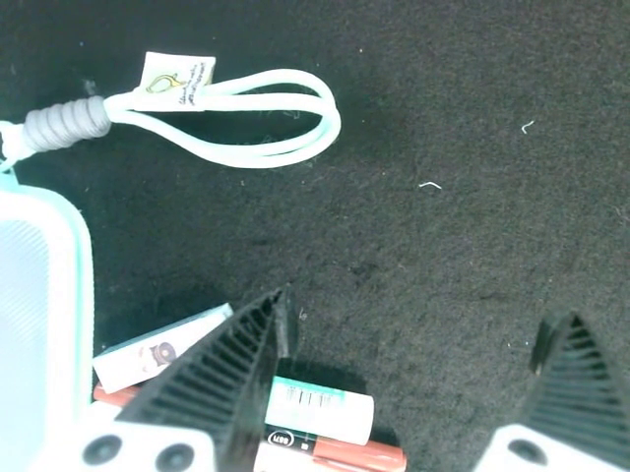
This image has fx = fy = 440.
the surface at [303, 158] camera distance	18.9 centimetres.
the surface at [107, 36] camera distance	19.2 centimetres.
the surface at [242, 373] camera distance	9.8 centimetres.
the surface at [564, 431] camera distance	7.8 centimetres.
the surface at [230, 203] camera distance	19.8 centimetres.
